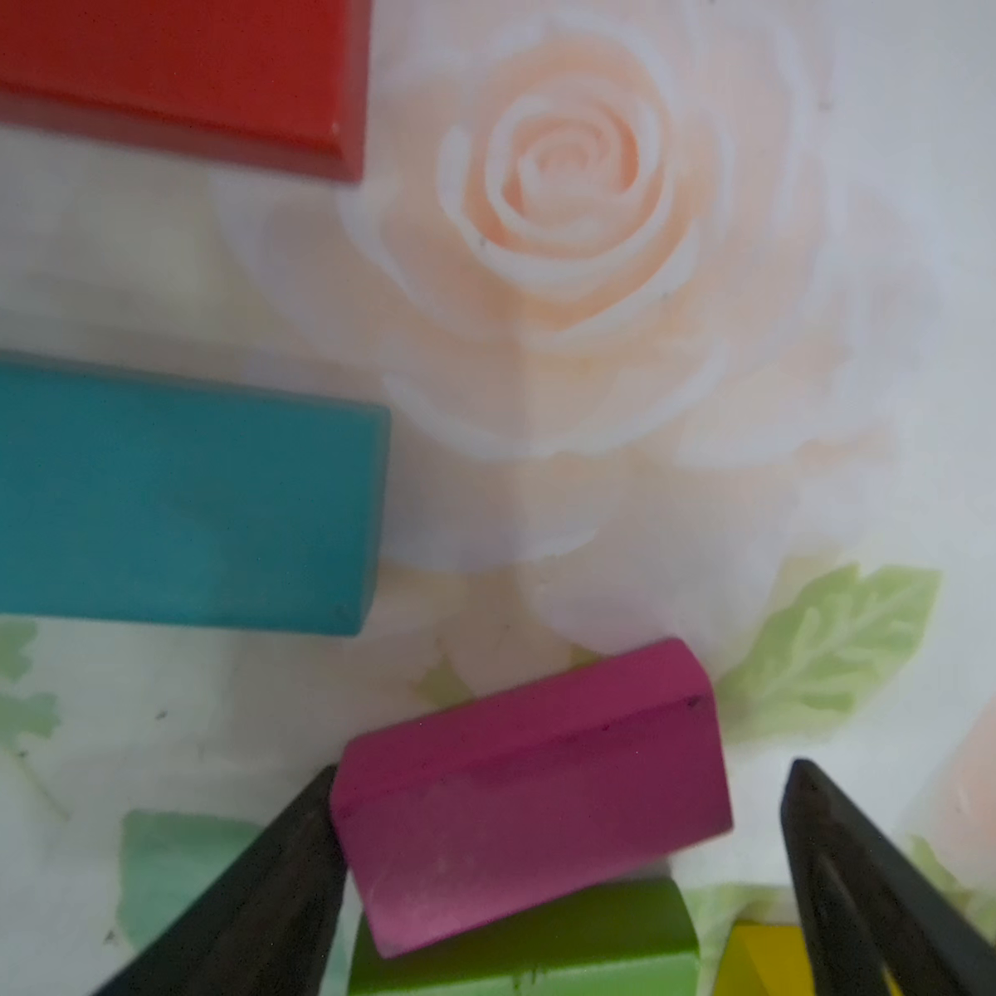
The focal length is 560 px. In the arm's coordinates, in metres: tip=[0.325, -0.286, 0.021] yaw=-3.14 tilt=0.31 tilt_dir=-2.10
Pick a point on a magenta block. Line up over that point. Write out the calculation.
Magenta block: pixel (528, 803)
Going straight down, the gripper lands at: (575, 797)
Error right in the picture: about -0.009 m
Error up in the picture: about 0.004 m
Picture right, in the arm's axes = (cos(yaw), sin(yaw)) = (cos(-3.14), sin(-3.14)) = (-1.000, -0.002)
Picture up, in the arm's axes = (-sin(yaw), cos(yaw)) = (0.002, -1.000)
Move = error right * picture right + error up * picture up = -0.009 * (-1.000, -0.002) + 0.004 * (0.002, -1.000) = (0.009, -0.004) m
New position = tip + move = (0.325, -0.286) + (0.009, -0.004) = (0.334, -0.290) m
Distance to move = sqrt(0.009^2 + (-0.004)^2) = 0.010 m
Lined up before the move (within 0.02 m)? 0.010 < 0.02, so yes
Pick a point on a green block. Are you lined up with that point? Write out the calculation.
Green block: pixel (528, 941)
Going straight down, the gripper lands at: (575, 797)
Error right in the picture: about -0.009 m
Error up in the picture: about -0.026 m
Picture right, in the arm's axes = (cos(yaw), sin(yaw)) = (cos(-3.14), sin(-3.14)) = (-1.000, -0.002)
Picture up, in the arm's axes = (-sin(yaw), cos(yaw)) = (0.002, -1.000)
Move = error right * picture right + error up * picture up = -0.009 * (-1.000, -0.002) + (-0.026) * (0.002, -1.000) = (0.009, 0.026) m
New position = tip + move = (0.325, -0.286) + (0.009, 0.026) = (0.334, -0.260) m
Distance to move = sqrt(0.009^2 + 0.026^2) = 0.028 m
Lined up (within 0.02 m)? 0.028 >= 0.02, so no
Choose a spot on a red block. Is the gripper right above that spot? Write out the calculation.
Red block: pixel (140, 78)
Going straight down, the gripper lands at: (575, 797)
Error right in the picture: about -0.051 m
Error up in the picture: about 0.099 m
Picture right, in the arm's axes = (cos(yaw), sin(yaw)) = (cos(-3.14), sin(-3.14)) = (-1.000, -0.002)
Picture up, in the arm's axes = (-sin(yaw), cos(yaw)) = (0.002, -1.000)
Move = error right * picture right + error up * picture up = -0.051 * (-1.000, -0.002) + 0.099 * (0.002, -1.000) = (0.051, -0.099) m
New position = tip + move = (0.325, -0.286) + (0.051, -0.099) = (0.376, -0.385) m
Distance to move = sqrt(0.051^2 + (-0.099)^2) = 0.111 m
Lined up (within 0.02 m)? 0.111 >= 0.02, so no
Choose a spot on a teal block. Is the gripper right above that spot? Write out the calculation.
Teal block: pixel (97, 488)
Going straight down, the gripper lands at: (575, 797)
Error right in the picture: about -0.062 m
Error up in the picture: about 0.054 m
Picture right, in the arm's axes = (cos(yaw), sin(yaw)) = (cos(-3.14), sin(-3.14)) = (-1.000, -0.002)
Picture up, in the arm's axes = (-sin(yaw), cos(yaw)) = (0.002, -1.000)
Move = error right * picture right + error up * picture up = -0.062 * (-1.000, -0.002) + 0.054 * (0.002, -1.000) = (0.062, -0.054) m
New position = tip + move = (0.325, -0.286) + (0.062, -0.054) = (0.387, -0.340) m
Distance to move = sqrt(0.062^2 + (-0.054)^2) = 0.082 m
Lined up (within 0.02 m)? 0.082 >= 0.02, so no
